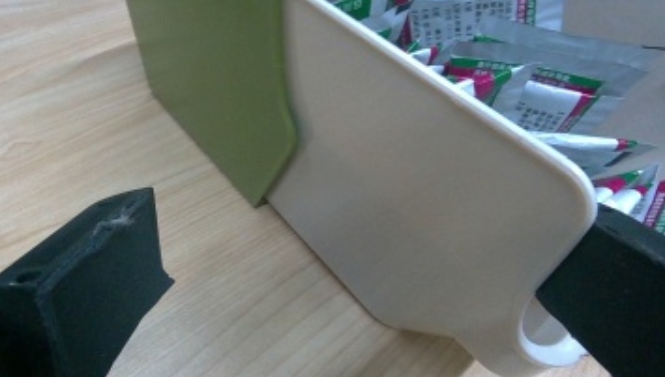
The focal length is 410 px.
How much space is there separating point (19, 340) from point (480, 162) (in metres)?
0.08

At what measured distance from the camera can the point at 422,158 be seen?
93 millimetres

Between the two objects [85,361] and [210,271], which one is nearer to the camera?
[85,361]

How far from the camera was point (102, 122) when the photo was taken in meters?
0.23

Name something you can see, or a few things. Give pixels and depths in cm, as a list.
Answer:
- sachets (517, 74): 16.9 cm
- box wall (416, 196): 10.1 cm

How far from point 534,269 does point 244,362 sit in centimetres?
11.4

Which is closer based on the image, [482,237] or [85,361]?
[85,361]

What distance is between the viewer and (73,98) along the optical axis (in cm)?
24.4

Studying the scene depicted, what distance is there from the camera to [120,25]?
306 mm

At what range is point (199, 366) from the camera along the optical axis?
0.15 meters

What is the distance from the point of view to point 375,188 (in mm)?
114

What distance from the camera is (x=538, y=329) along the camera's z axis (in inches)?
3.91

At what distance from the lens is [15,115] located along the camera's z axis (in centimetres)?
22.9

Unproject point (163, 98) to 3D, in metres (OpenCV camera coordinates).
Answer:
(-0.100, -0.053, 0.236)

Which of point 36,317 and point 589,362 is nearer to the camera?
point 36,317

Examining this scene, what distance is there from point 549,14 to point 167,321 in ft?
0.67

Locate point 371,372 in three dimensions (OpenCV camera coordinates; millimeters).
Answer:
(15, 71, 157)

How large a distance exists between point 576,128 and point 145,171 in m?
0.20
